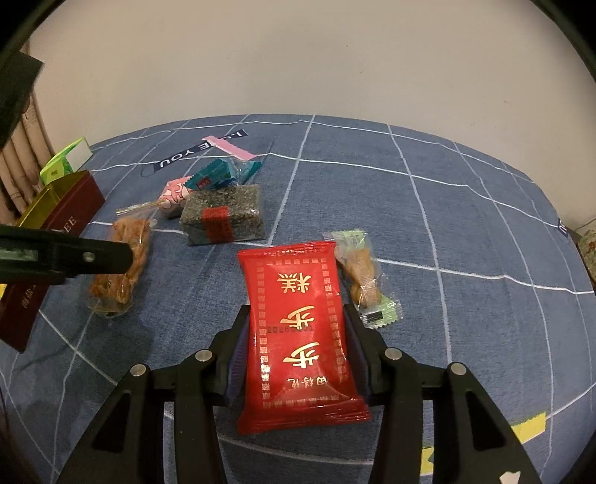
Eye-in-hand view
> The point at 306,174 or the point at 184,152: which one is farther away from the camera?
point at 184,152
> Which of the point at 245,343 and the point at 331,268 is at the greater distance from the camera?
point at 331,268
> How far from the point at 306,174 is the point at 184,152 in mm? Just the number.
187
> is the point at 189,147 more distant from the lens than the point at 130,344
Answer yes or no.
yes
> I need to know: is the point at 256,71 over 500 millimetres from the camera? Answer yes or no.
no
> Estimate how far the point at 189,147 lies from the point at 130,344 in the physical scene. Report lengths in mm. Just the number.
274
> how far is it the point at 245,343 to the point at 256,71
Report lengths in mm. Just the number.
410
